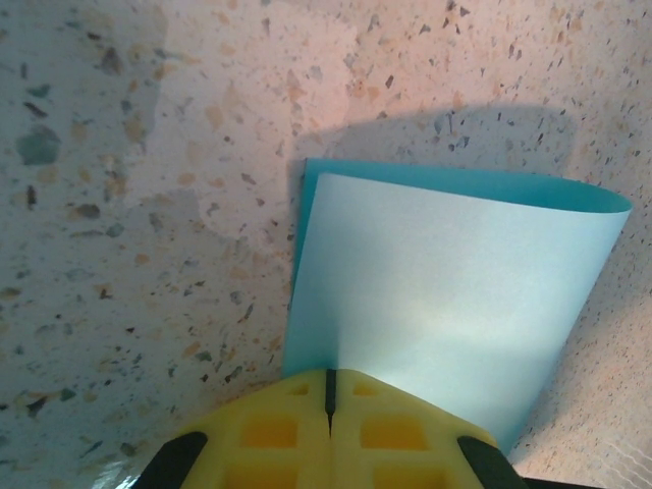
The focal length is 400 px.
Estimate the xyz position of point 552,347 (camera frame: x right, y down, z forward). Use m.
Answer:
(0.069, 0.032, 0.119)

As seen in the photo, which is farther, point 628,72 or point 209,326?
point 628,72

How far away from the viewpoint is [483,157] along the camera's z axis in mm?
98

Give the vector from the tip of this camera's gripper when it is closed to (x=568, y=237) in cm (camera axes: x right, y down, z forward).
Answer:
(5.9, -3.6, 0.5)

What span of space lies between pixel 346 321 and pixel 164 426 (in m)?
0.04

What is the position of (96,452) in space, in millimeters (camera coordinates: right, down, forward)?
(-40, 37, 69)

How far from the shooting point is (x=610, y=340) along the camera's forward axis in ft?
0.65

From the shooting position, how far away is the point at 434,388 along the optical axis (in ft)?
0.35

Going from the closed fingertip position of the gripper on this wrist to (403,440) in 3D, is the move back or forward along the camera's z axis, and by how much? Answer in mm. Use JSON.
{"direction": "back", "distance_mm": 22}

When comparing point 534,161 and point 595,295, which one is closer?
point 534,161

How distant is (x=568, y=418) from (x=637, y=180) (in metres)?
0.12

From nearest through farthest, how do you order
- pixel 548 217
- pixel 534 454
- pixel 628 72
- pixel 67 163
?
1. pixel 67 163
2. pixel 548 217
3. pixel 628 72
4. pixel 534 454

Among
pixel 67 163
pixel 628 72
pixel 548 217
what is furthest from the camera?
pixel 628 72

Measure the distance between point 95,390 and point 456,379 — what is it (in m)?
0.09

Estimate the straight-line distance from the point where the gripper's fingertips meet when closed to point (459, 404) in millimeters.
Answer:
45

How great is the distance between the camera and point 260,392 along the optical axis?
7.7 centimetres

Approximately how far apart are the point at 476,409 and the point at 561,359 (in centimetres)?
7.7

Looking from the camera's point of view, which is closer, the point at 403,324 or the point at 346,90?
the point at 346,90

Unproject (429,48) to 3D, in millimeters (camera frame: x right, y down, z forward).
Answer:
(20, -39, 78)

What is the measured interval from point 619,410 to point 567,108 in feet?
0.78

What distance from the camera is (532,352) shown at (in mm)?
115

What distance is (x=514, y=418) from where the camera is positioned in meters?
0.13

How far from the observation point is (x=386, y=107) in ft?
0.25

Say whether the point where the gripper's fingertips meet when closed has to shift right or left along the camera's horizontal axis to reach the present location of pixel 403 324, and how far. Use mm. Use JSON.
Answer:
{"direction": "right", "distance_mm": 17}

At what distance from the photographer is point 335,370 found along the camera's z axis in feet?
0.29

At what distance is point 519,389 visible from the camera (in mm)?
122
